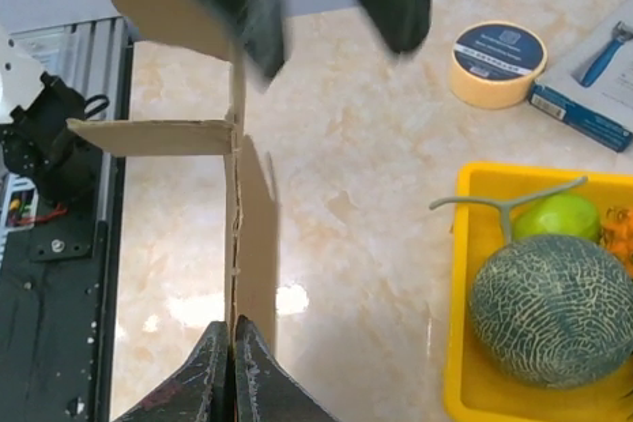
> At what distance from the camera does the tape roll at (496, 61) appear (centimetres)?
59.2 cm
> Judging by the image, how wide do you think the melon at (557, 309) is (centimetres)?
10.8 cm
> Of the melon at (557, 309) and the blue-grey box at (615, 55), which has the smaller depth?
The melon
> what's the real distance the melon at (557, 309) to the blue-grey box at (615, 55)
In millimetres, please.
388 mm
